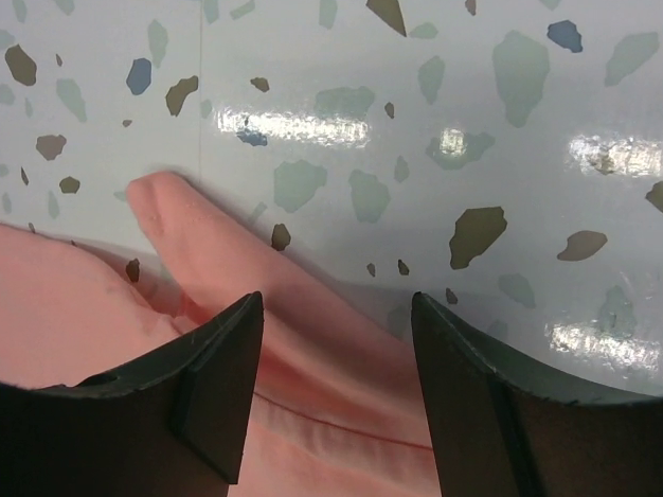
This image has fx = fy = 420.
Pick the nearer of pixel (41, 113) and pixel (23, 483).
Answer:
pixel (23, 483)
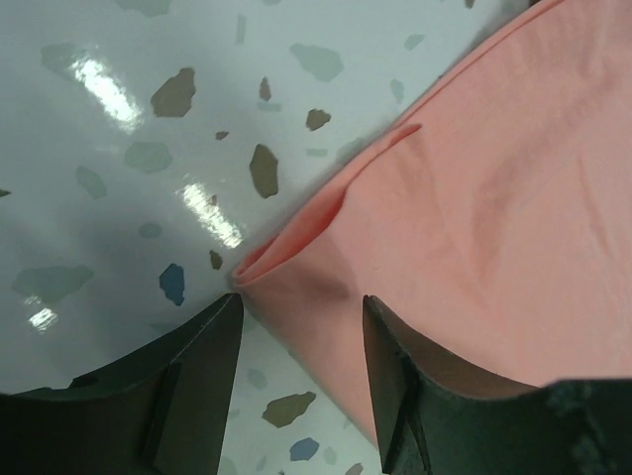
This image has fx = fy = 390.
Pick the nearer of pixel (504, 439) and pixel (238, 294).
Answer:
pixel (504, 439)
